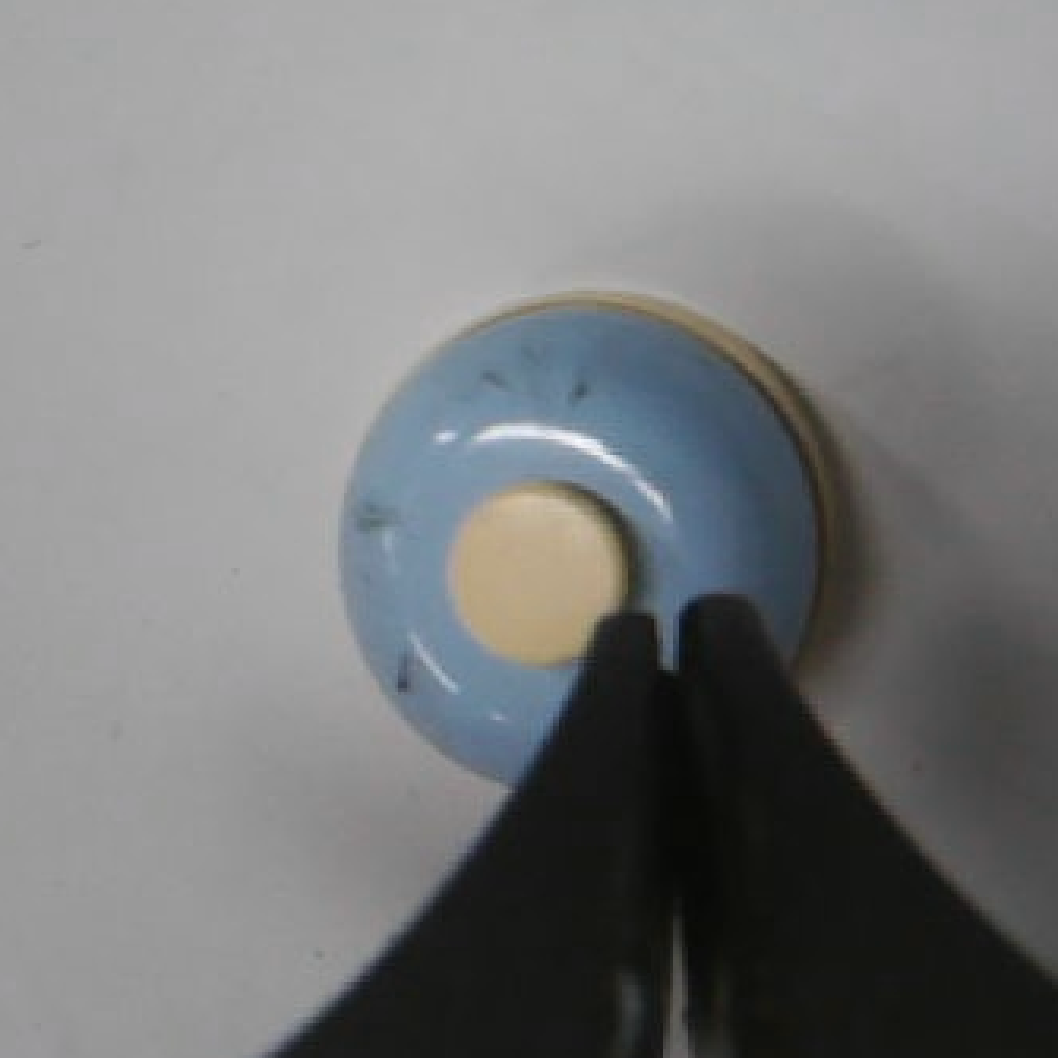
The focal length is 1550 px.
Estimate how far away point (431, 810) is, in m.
0.214
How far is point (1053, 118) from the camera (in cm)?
20.7
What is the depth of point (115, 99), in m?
0.219
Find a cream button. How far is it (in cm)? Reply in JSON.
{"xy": [535, 560], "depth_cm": 17.3}
